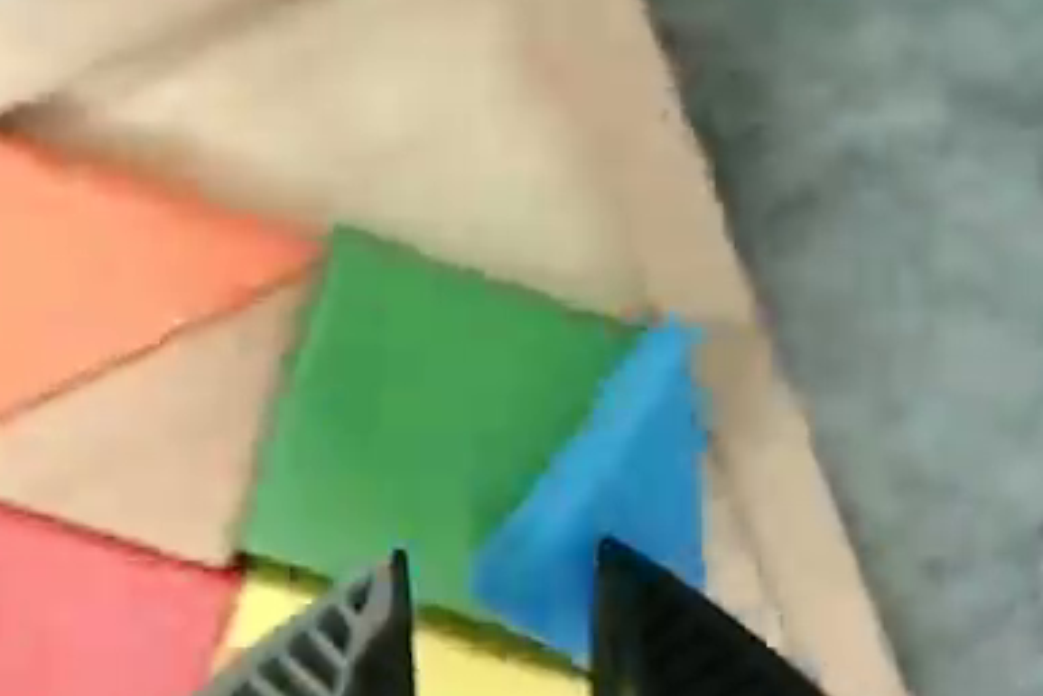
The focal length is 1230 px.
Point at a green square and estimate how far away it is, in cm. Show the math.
Position in the image: (418, 391)
Opposite edges: (285, 386), (540, 471)
Size in the image = √((540 - 285)² + (471 - 386)²) = 269 px
Physical size ≈ 2.8 cm
Depth = focal length · physical size / size in the image = 1230 · 2.8 / 269 = 12.8 cm
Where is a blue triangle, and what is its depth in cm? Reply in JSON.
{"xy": [619, 461], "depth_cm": 12.7}
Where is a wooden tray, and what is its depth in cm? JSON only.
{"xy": [659, 161], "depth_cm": 12.0}
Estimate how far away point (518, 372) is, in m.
0.13
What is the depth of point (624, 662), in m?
0.11
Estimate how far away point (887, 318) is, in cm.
13.4
